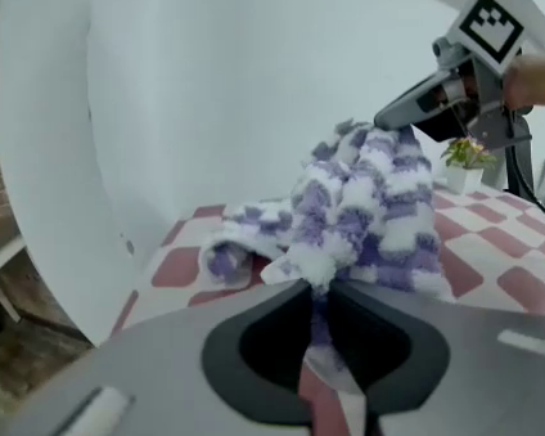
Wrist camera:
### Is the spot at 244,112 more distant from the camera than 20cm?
Yes.

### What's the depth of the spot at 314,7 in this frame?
28cm.

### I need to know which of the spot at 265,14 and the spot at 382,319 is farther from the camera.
The spot at 265,14.

